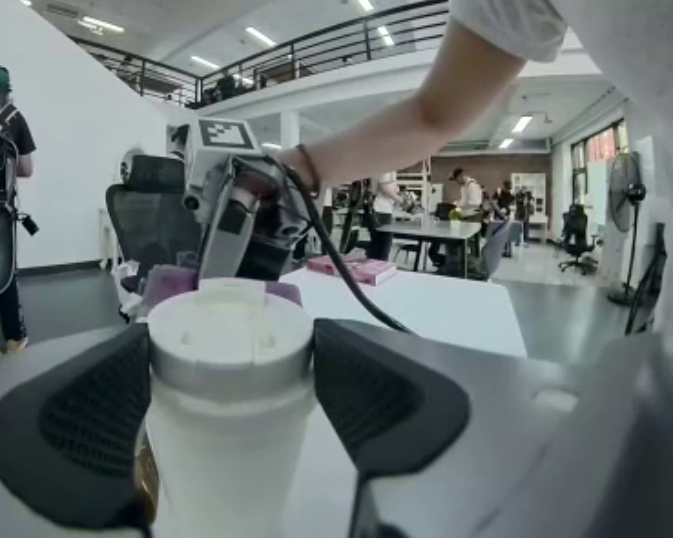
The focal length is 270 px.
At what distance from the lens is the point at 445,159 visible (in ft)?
21.866

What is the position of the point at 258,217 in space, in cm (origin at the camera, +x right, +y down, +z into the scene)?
(-7.6, -4.9, 26.3)

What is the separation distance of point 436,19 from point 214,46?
20.023ft

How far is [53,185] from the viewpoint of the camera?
70.03 inches

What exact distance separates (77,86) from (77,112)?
31.7 cm

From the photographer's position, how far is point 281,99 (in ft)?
13.536

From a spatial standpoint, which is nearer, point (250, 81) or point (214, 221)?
point (214, 221)

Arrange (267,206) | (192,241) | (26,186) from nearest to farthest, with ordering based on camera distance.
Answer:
(267,206), (192,241), (26,186)

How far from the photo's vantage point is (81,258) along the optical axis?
238.1cm

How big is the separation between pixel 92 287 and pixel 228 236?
305.5cm

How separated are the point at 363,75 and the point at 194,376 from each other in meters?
4.369

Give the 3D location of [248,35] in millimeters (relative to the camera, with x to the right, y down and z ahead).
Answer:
(-1977, -6388, 5572)

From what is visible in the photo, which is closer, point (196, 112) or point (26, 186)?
point (26, 186)

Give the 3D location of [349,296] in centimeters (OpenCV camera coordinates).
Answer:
(3.3, 7.0, 74.1)

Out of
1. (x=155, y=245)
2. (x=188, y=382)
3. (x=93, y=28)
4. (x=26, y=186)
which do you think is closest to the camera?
(x=188, y=382)

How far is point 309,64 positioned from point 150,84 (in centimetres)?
353.0

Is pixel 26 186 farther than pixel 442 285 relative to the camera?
Yes

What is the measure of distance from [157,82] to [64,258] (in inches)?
180.84

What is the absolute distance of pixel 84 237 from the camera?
7.746 feet

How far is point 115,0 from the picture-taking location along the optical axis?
3.038 metres

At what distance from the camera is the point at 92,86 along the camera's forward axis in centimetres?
181.4

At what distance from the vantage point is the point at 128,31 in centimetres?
421.6

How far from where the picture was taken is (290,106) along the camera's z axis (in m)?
4.109
